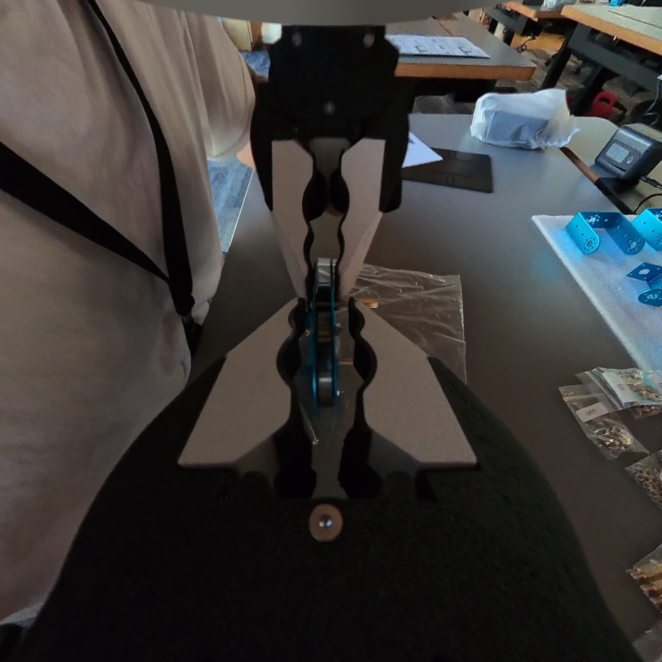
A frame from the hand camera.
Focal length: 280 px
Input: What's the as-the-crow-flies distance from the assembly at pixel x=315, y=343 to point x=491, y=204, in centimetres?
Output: That's roughly 42.8 cm.
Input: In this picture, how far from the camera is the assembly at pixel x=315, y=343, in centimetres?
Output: Depth: 16.0 cm.
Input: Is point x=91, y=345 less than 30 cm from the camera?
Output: yes
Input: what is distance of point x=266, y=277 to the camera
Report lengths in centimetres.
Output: Around 33.8 cm.
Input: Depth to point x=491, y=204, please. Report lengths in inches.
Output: Depth: 17.0 in.
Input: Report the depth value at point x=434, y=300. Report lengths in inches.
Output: 12.6 in, roughly.
